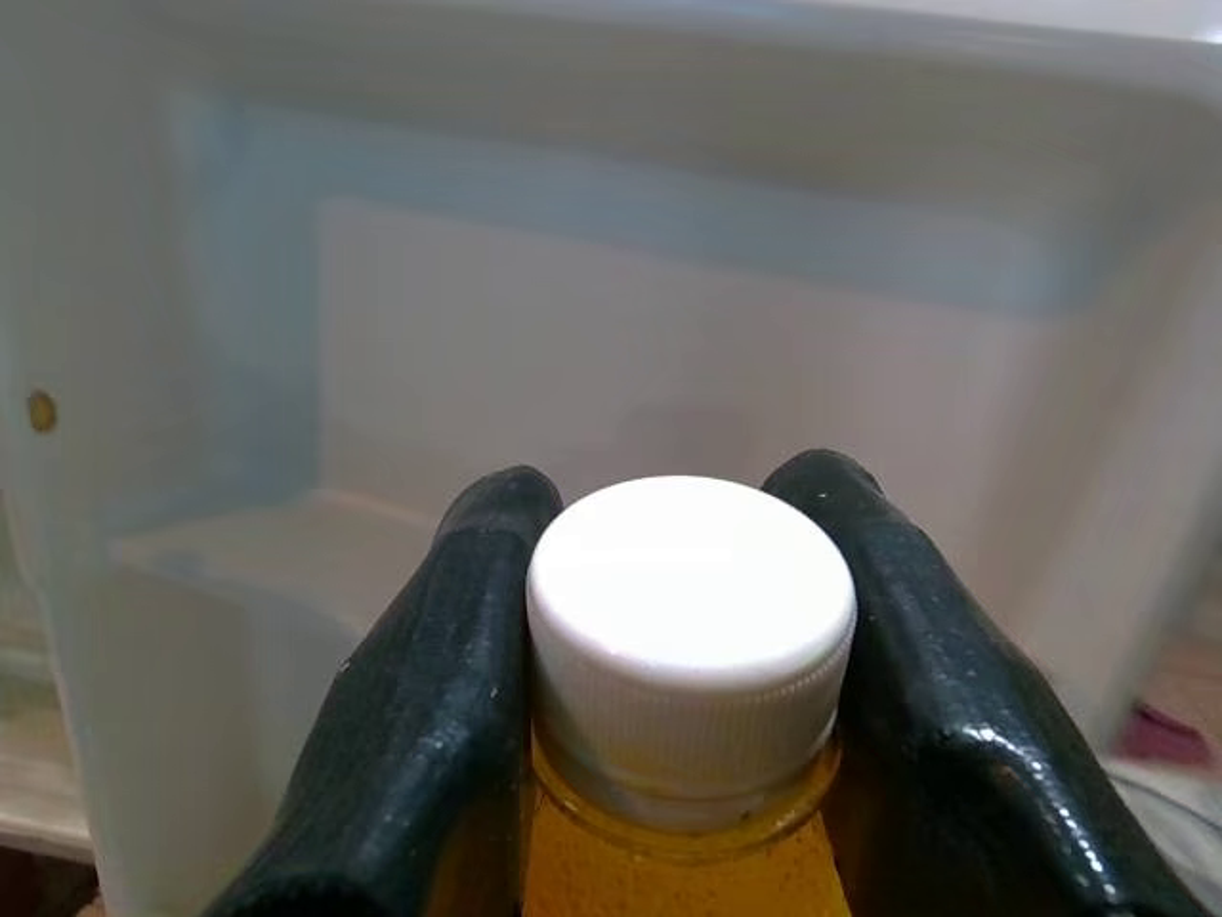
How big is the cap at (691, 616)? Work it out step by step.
True size ≈ 3.2 cm
Opposite edges: (691, 478), (691, 830)
Size in pixels = 830 - 478 = 352 px
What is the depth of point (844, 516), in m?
0.077
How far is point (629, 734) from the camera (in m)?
0.061
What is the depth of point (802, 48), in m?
0.169
